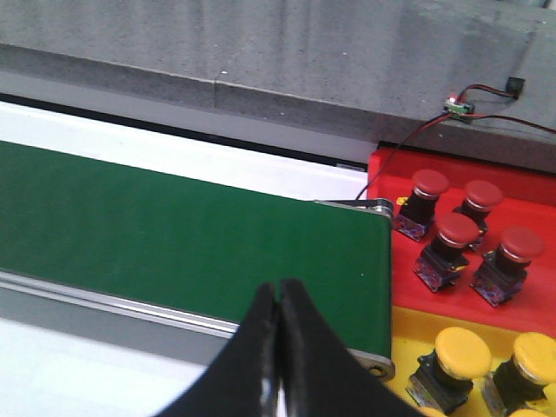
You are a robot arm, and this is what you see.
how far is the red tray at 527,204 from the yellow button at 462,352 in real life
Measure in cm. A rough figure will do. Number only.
33
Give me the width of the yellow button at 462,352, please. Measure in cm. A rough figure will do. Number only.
4
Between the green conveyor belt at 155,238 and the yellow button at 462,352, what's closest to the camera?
yellow button
